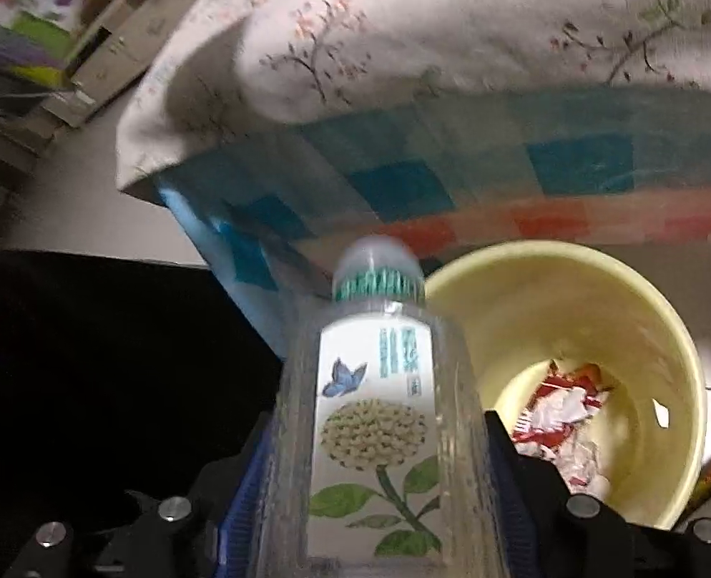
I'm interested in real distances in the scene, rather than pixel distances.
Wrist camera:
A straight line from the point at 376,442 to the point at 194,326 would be 250 mm long.
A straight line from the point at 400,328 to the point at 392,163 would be 151 mm long.
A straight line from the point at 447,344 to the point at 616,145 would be 148 mm long.
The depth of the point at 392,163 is 237 mm.
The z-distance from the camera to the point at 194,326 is 306 mm.
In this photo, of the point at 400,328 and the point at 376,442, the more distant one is the point at 400,328.
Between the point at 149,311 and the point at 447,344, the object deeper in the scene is the point at 149,311.
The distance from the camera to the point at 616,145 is 177 mm.
